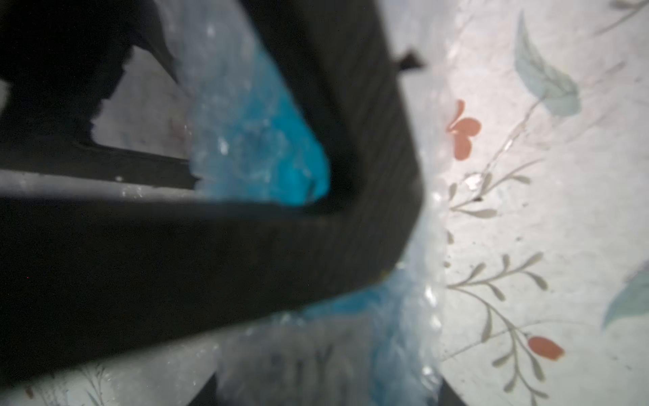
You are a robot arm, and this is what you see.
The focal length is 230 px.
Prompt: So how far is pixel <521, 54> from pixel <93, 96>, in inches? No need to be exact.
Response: About 5 inches

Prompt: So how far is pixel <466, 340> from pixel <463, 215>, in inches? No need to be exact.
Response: About 2 inches

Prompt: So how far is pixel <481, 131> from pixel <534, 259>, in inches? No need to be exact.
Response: About 2 inches

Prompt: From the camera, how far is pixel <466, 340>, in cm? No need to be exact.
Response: About 9 centimetres

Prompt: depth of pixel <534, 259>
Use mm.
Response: About 78 millimetres

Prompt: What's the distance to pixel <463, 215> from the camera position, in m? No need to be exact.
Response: About 0.08 metres

